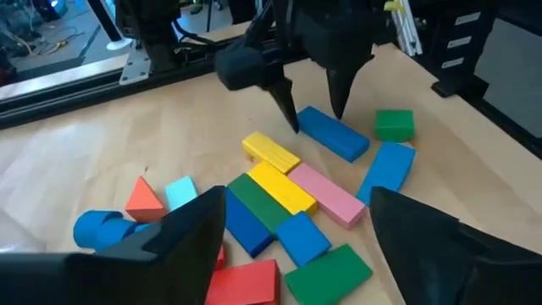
To slide the short blue block @ (392, 163) toward the centre of the photo, which side of it should I push, right or left?
right
Suppose the picture is mirrored left-to-right. Is the yellow block @ (284, 191) then to the left or right of the short blue block @ (392, 163)?
right
